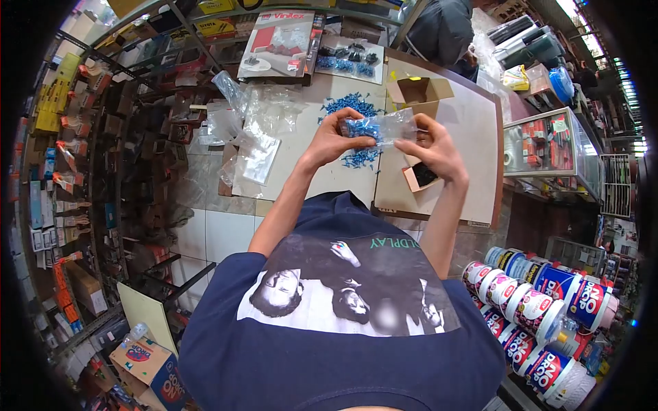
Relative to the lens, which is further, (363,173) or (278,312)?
(363,173)

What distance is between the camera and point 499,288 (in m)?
1.146

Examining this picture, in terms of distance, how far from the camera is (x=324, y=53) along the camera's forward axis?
0.617 metres

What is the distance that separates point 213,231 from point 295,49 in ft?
4.461

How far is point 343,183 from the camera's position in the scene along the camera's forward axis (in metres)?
0.680

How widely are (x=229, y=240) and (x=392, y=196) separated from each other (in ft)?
4.009

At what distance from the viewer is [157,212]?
124.4 centimetres

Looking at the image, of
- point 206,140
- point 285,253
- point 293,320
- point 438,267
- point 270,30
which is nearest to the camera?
point 293,320

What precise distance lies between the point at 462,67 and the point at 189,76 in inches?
71.34

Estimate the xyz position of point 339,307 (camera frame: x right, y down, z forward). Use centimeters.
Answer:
(0.9, 10.9, 20.4)

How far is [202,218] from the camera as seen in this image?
138.6 cm

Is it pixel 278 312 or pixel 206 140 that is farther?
pixel 206 140

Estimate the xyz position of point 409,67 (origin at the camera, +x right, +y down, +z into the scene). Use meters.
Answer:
(0.292, -0.508, 0.621)

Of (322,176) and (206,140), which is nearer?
(322,176)

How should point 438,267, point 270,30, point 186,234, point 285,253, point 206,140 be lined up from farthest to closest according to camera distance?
point 186,234
point 206,140
point 270,30
point 438,267
point 285,253

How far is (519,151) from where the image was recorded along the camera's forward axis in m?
0.981

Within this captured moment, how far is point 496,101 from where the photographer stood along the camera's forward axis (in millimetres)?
729

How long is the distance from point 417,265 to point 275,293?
204mm

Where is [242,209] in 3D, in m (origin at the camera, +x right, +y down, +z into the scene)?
(-0.605, 0.032, 1.362)

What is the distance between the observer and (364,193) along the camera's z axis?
2.252 feet

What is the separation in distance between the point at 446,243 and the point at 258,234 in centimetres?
34.3

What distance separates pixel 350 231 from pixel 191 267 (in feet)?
5.473

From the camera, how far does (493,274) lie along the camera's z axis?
1288 mm
